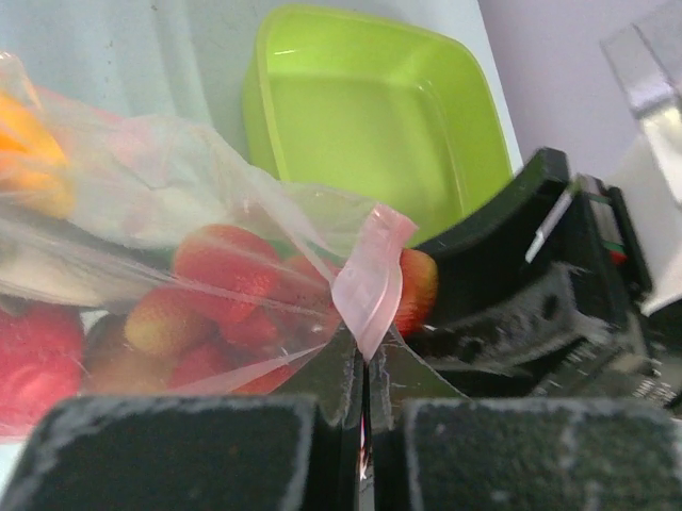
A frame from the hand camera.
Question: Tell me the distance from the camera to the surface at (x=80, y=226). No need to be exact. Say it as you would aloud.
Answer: Two hundred forty-two millimetres.

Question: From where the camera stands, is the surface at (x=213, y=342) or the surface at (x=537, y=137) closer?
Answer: The surface at (x=213, y=342).

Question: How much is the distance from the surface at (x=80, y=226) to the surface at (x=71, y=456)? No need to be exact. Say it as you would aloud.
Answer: Two hundred forty millimetres.

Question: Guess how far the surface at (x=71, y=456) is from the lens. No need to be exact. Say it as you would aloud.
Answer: Thirty-three millimetres.

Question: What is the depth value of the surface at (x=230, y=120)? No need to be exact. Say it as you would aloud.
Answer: Four hundred thirty-five millimetres.

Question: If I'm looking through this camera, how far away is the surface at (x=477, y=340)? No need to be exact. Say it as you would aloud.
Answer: One hundred forty-eight millimetres.

